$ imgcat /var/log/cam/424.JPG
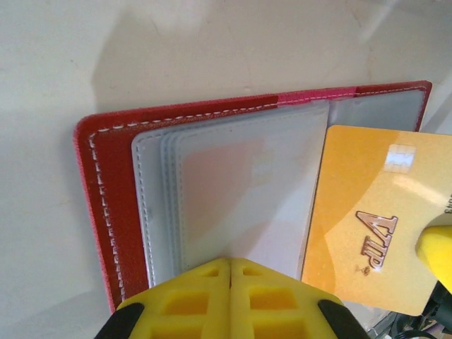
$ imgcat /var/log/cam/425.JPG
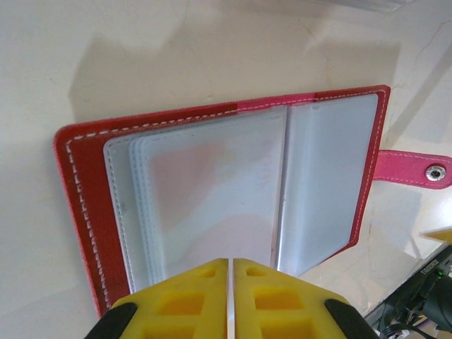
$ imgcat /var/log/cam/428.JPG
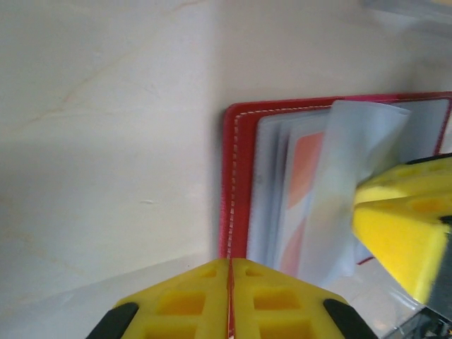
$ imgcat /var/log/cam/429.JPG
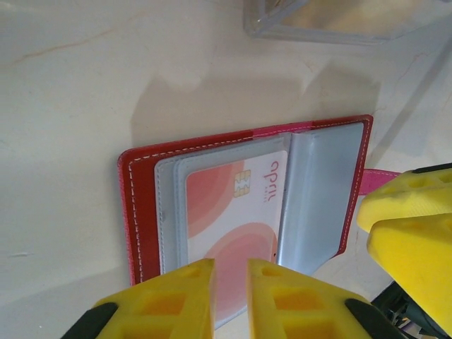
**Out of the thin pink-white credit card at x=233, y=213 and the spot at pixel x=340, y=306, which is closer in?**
the spot at pixel x=340, y=306

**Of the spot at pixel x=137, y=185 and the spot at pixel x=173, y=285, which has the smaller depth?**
the spot at pixel x=173, y=285

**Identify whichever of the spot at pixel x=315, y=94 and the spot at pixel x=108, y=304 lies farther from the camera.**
the spot at pixel x=315, y=94

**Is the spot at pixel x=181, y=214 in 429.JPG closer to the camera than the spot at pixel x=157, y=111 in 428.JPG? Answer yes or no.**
no

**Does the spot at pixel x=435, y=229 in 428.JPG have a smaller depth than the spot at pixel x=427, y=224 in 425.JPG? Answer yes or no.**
yes

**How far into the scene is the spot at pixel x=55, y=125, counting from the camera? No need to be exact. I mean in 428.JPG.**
~7 cm

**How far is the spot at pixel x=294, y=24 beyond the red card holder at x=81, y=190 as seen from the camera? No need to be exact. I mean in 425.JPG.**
~3 cm

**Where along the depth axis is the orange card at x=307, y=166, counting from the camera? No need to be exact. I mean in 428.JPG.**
~12 cm

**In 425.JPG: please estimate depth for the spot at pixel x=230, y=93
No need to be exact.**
~10 cm

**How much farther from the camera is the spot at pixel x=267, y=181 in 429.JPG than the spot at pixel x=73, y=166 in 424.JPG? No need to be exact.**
6 cm

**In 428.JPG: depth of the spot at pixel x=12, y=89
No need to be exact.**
~6 cm

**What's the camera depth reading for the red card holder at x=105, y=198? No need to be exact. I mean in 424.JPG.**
~6 cm

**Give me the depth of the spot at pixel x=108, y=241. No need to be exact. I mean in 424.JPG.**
~7 cm

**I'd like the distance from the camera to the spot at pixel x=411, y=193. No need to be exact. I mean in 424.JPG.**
~10 cm

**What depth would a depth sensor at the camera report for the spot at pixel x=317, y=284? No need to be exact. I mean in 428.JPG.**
~15 cm

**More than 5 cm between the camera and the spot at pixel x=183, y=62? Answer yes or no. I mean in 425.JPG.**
yes

